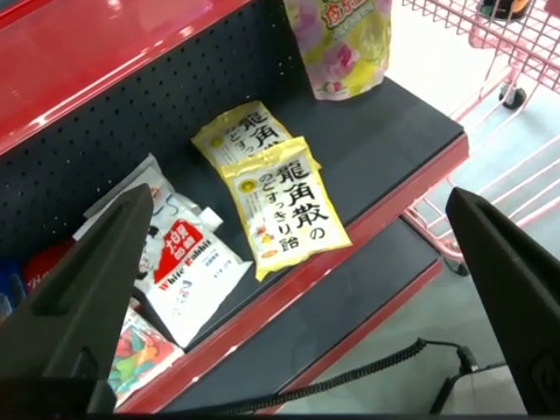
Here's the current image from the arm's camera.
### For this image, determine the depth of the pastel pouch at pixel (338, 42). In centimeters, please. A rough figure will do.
58

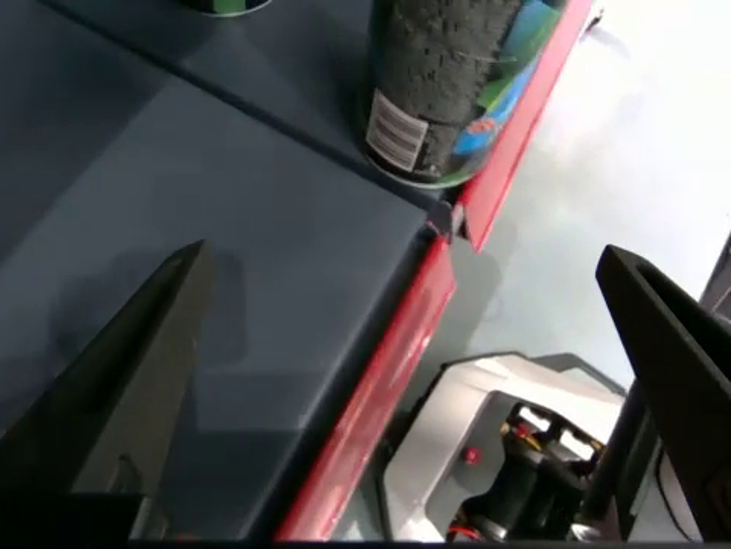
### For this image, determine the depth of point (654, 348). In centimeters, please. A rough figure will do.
10

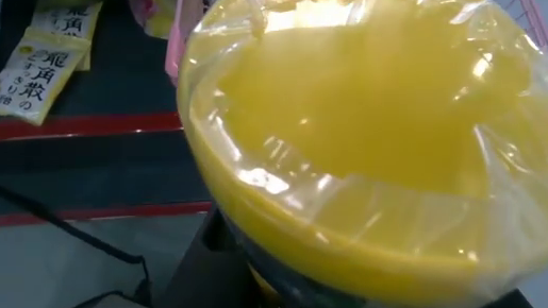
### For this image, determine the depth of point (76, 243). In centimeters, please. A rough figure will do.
107

